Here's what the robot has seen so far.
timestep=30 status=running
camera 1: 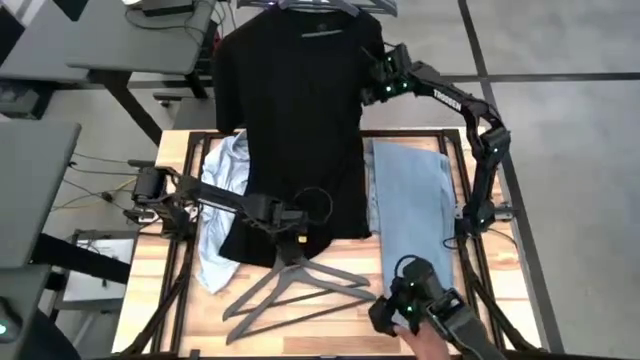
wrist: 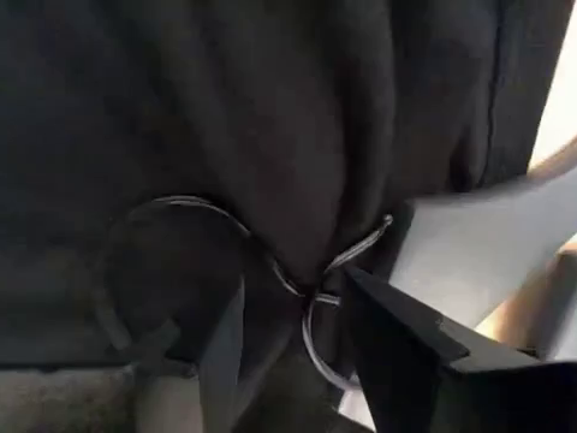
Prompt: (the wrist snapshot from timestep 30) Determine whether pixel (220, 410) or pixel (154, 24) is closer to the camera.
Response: pixel (220, 410)

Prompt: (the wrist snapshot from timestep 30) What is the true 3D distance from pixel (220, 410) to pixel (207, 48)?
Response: 10.1 cm

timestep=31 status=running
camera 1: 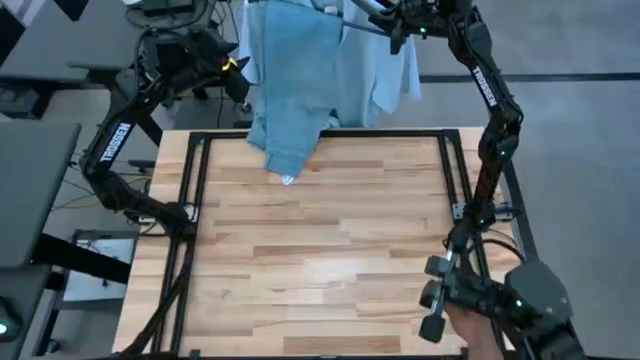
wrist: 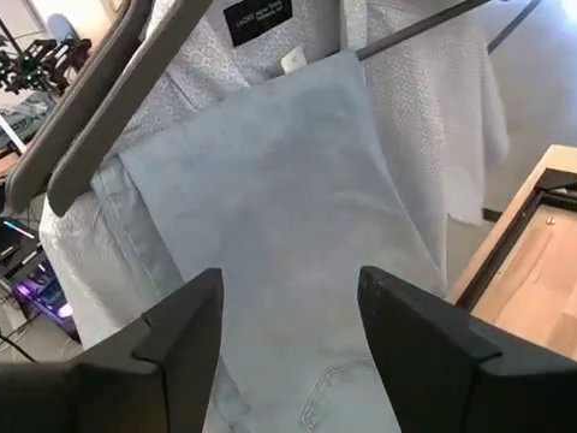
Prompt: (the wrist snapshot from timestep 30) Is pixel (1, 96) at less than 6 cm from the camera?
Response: no

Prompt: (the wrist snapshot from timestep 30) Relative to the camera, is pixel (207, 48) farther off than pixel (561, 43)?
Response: no

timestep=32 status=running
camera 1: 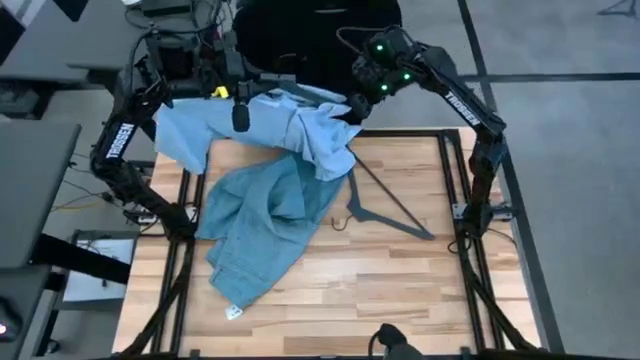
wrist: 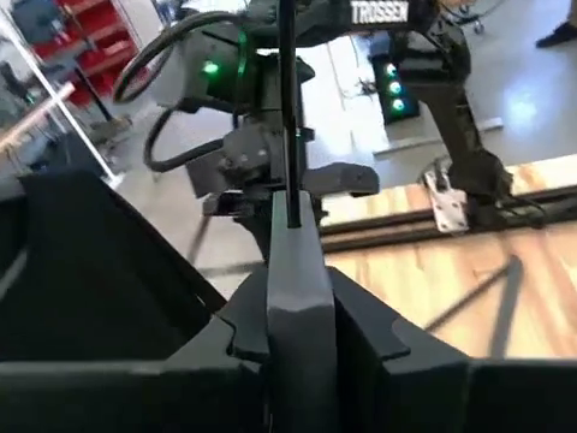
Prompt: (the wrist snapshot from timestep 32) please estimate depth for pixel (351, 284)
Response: 9.2 cm

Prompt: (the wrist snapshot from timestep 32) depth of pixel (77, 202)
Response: 44.1 cm

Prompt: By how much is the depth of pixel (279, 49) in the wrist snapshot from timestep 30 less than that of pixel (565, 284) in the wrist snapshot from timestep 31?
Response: 49.2 cm

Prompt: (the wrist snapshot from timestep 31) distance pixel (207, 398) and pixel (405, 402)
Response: 4.2 cm

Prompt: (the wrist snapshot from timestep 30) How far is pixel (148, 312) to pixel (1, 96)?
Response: 8.1 cm

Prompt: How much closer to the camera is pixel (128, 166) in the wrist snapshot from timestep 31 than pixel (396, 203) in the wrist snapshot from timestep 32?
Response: 66.3 cm

